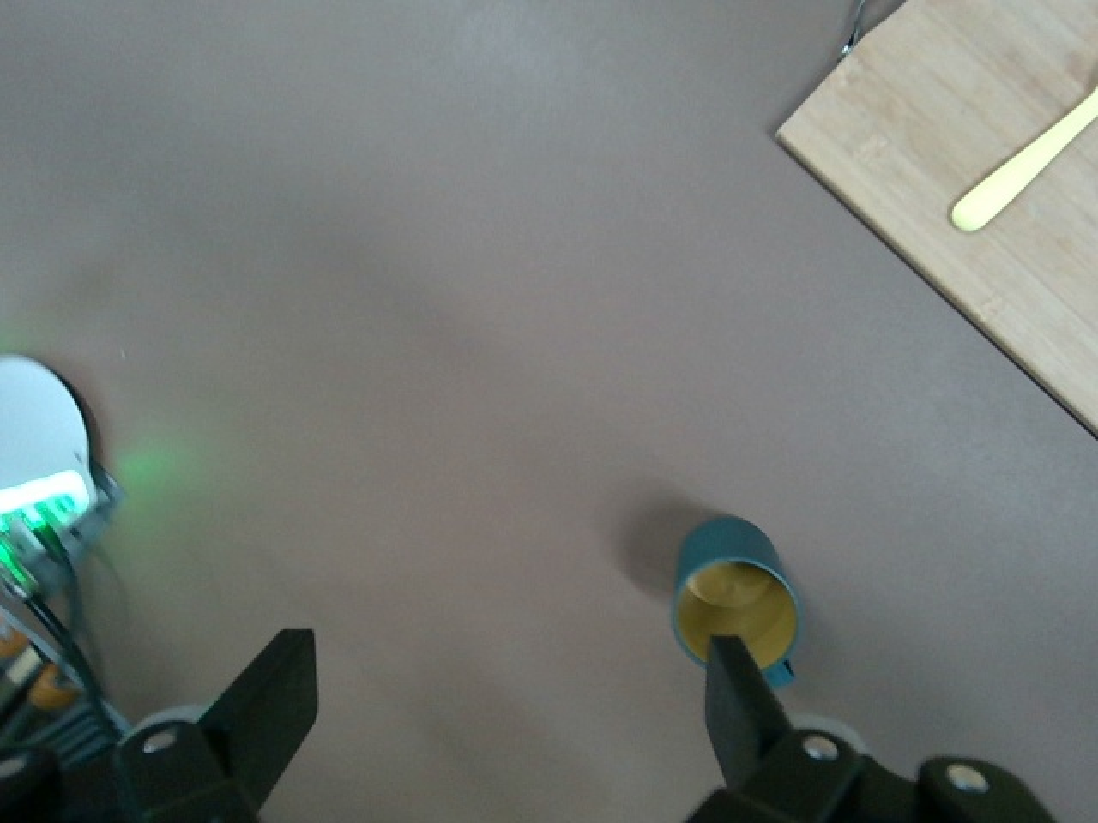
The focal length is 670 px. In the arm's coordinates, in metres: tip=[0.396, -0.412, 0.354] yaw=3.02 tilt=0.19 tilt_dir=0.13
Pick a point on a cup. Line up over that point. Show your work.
Cup: pixel (736, 604)
Going straight down, the gripper lands at: (628, 434)
Offset right in the picture ~ 0.083 m
Offset up in the picture ~ -0.126 m
Picture right, in the arm's axes = (cos(yaw), sin(yaw)) = (cos(3.02), sin(3.02)) = (-0.993, 0.121)
Picture up, in the arm's axes = (-sin(yaw), cos(yaw)) = (-0.121, -0.993)
Move = offset right * picture right + offset up * picture up = 0.083 * (-0.993, 0.121) + (-0.126) * (-0.121, -0.993) = (-0.067, 0.135) m
New position = tip + move = (0.396, -0.412) + (-0.067, 0.135) = (0.329, -0.277) m
Length of the move = sqrt((-0.067)**2 + 0.135**2) = 0.151 m
Lined up to begin with (within 0.02 m)? 0.151 >= 0.02, so no
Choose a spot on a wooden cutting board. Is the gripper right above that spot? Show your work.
Wooden cutting board: pixel (927, 138)
Going straight down, the gripper lands at: (628, 434)
Offset right in the picture ~ 0.198 m
Offset up in the picture ~ 0.203 m
Picture right, in the arm's axes = (cos(yaw), sin(yaw)) = (cos(3.02), sin(3.02)) = (-0.993, 0.121)
Picture up, in the arm's axes = (-sin(yaw), cos(yaw)) = (-0.121, -0.993)
Move = offset right * picture right + offset up * picture up = 0.198 * (-0.993, 0.121) + 0.203 * (-0.121, -0.993) = (-0.221, -0.178) m
New position = tip + move = (0.396, -0.412) + (-0.221, -0.178) = (0.175, -0.590) m
Length of the move = sqrt((-0.221)**2 + (-0.178)**2) = 0.284 m
Lined up (within 0.02 m)? 0.284 >= 0.02, so no
